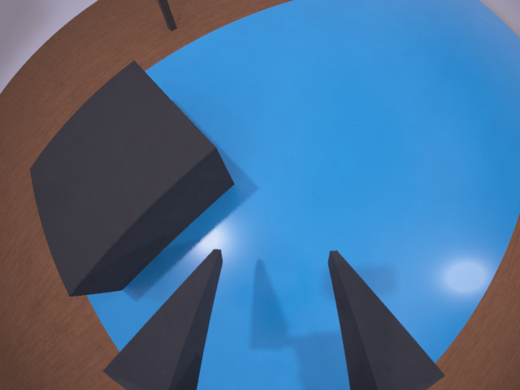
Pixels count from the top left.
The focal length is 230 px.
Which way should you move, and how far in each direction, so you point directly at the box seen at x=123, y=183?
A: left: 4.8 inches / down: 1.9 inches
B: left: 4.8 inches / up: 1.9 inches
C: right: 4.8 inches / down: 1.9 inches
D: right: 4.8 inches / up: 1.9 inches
B
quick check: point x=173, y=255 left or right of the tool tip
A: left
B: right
A
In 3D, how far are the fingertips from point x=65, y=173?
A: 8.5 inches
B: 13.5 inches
A
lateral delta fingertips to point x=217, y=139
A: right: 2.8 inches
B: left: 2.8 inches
B
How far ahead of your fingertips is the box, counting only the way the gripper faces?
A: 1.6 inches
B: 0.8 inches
B
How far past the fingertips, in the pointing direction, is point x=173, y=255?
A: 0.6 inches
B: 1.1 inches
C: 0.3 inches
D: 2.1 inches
D
